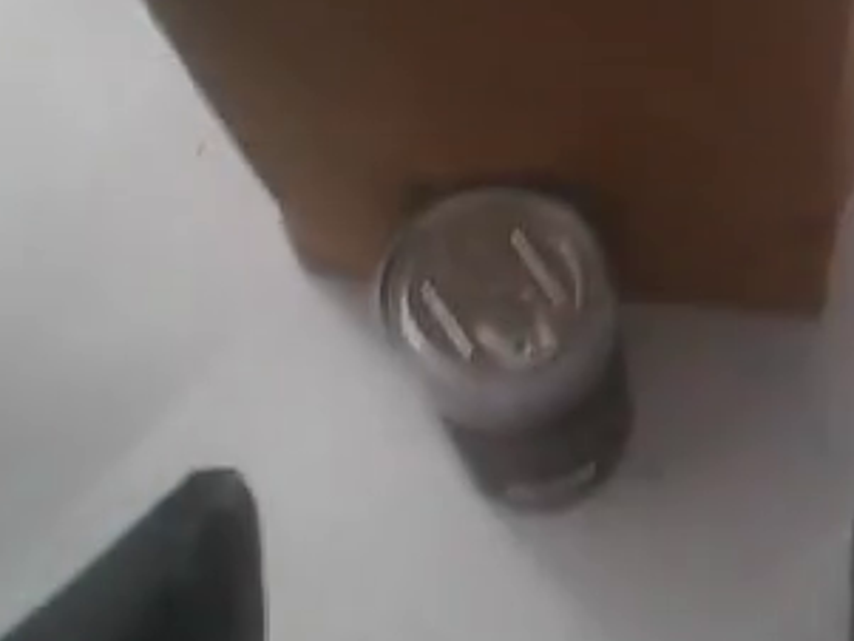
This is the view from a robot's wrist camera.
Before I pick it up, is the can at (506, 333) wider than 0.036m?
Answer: yes
